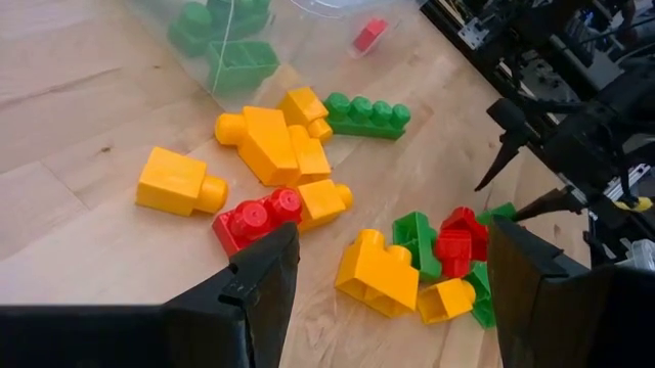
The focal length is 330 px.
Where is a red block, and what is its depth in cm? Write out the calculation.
Location: (247, 223)
Edge pixels: (218, 237), (299, 198)
Span in the image = sqrt((299 - 218)^2 + (237 - 198)^2) = 90 px
Physical span: about 6.8 cm
Distance = focal length * physical span / span in the image = 330 * 6.8 / 90 = 24.9 cm
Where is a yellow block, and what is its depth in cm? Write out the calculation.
Location: (176, 189)
Edge pixels: (141, 173), (224, 201)
Span in the image = sqrt((224 - 141)^2 + (201 - 173)^2) = 88 px
Physical span: about 5.8 cm
Distance = focal length * physical span / span in the image = 330 * 5.8 / 88 = 21.8 cm
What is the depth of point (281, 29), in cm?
24.2
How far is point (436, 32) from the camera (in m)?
0.717
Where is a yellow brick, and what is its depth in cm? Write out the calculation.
Location: (446, 300)
Edge pixels: (418, 309), (473, 291)
Span in the image = sqrt((473 - 418)^2 + (309 - 291)^2) = 58 px
Physical span: about 5.8 cm
Distance = focal length * physical span / span in the image = 330 * 5.8 / 58 = 33.0 cm
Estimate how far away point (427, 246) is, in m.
0.326
